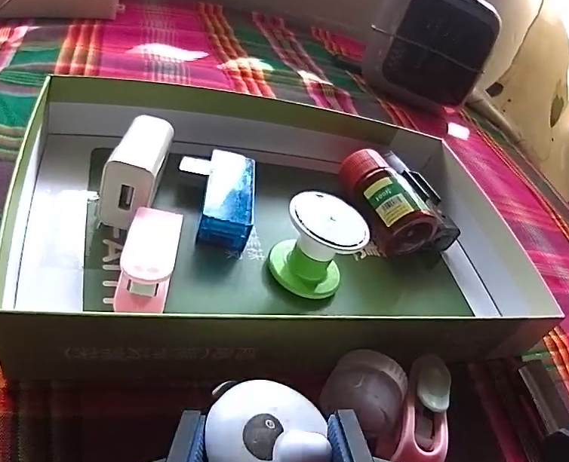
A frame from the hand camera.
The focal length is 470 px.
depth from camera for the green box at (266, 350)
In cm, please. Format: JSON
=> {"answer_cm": 14.5}
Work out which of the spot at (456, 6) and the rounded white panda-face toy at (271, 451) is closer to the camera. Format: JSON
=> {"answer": "rounded white panda-face toy at (271, 451)"}
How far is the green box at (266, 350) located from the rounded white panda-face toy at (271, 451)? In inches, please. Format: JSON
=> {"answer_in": 1.7}
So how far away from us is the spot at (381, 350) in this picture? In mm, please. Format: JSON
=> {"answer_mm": 165}
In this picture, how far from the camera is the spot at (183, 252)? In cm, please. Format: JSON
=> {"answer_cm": 19.0}
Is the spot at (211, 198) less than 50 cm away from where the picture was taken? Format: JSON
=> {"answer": true}
